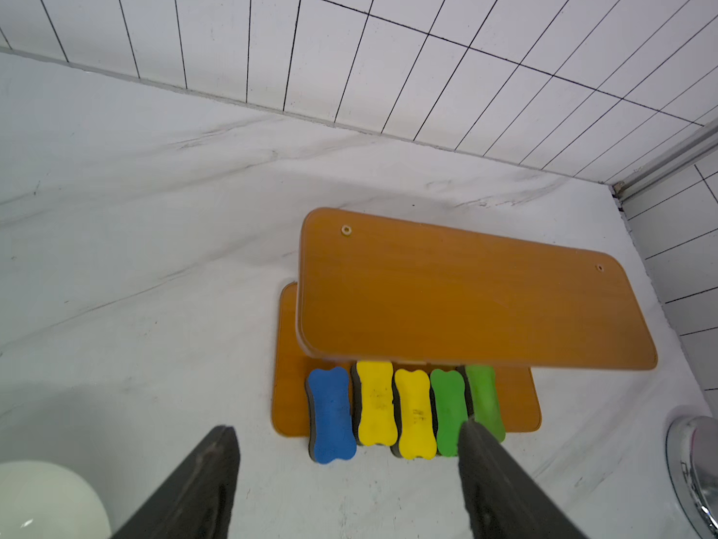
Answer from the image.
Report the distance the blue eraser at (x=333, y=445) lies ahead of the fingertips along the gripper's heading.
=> 0.111 meters
